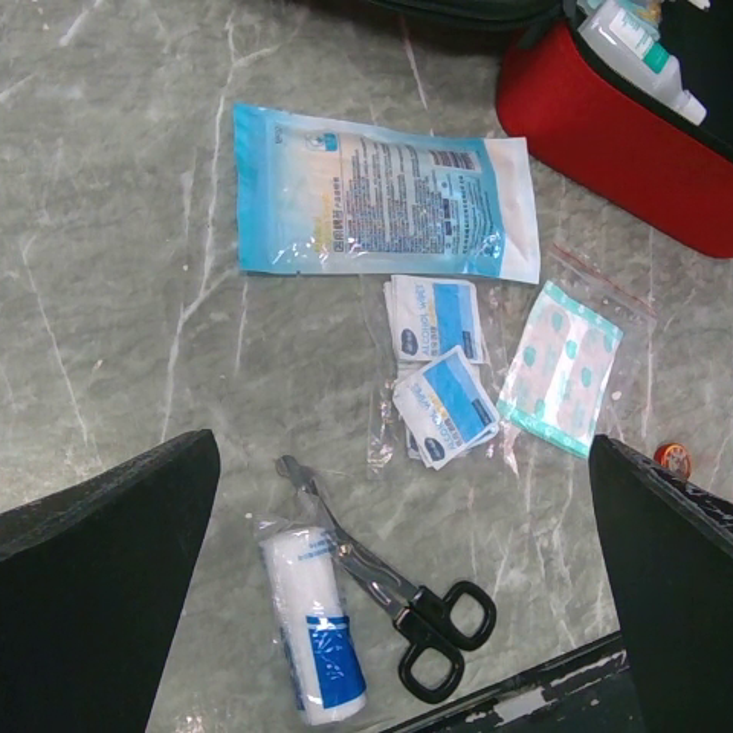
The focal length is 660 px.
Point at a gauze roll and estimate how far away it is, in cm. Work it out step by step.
Pixel: (309, 614)
Edge pixels: (280, 633), (346, 617)
Apparent size = sqrt((346 - 280)**2 + (633 - 617)**2) = 68 px
True size ~ 3.0 cm
Distance from the camera = focal length * true size / apparent size = 660 * 3.0 / 68 = 29.1 cm
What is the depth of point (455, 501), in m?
0.36
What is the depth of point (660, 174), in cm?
40.4
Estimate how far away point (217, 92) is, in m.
0.35
